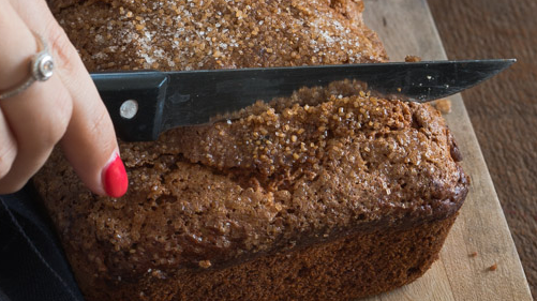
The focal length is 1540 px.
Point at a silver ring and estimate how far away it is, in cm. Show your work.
Position in the image: (34, 70)
Edge pixels: (1, 101), (48, 47)
Apparent span = √((48 − 1)² + (101 − 47)²) = 72 px
Actual span ≈ 1.8 cm
Distance = focal length × actual span ÷ apparent span = 1540 × 1.8 ÷ 72 = 38.5 cm
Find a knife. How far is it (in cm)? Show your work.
Position in the image: (247, 88)
Edge pixels: (105, 104), (513, 59)
Apparent span = √((513 − 105)² + (104 − 59)²) = 410 px
Actual span ≈ 11.9 cm
Distance = focal length × actual span ÷ apparent span = 1540 × 11.9 ÷ 410 = 44.7 cm
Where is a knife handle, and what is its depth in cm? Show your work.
Position in the image: (134, 103)
Edge pixels: (113, 73), (155, 139)
Apparent span = √((155 − 113)² + (139 − 73)²) = 78 px
Actual span ≈ 2.2 cm
Distance = focal length × actual span ÷ apparent span = 1540 × 2.2 ÷ 78 = 43.4 cm
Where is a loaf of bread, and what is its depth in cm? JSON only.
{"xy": [214, 4], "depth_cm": 47.5}
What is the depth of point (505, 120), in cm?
54.1
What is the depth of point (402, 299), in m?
0.467
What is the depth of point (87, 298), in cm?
44.4
